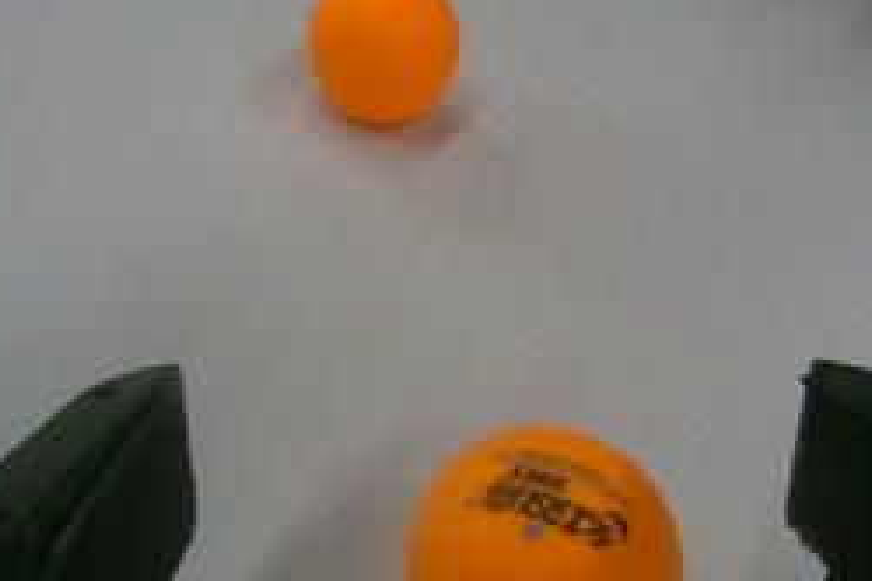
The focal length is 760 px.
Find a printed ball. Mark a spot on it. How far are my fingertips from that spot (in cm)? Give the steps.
Where the fingertips would meet: pixel (486, 400), depth ≈ 11.2 cm
Printed ball: pixel (544, 568), depth ≈ 9.4 cm
Forward = object depth - fingertip depth = 9.4 - 11.2 = -1.8 cm
Right of the fingertips ≈ 0.5 cm
Down from the fingertips ≈ 2.0 cm
Distance = √(forward² + right² + down²) = √((-1.8)² + 0.5² + 2.0²) = 2.7 cm
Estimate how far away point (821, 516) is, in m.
0.089
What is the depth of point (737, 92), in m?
0.244
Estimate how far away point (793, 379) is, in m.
0.169
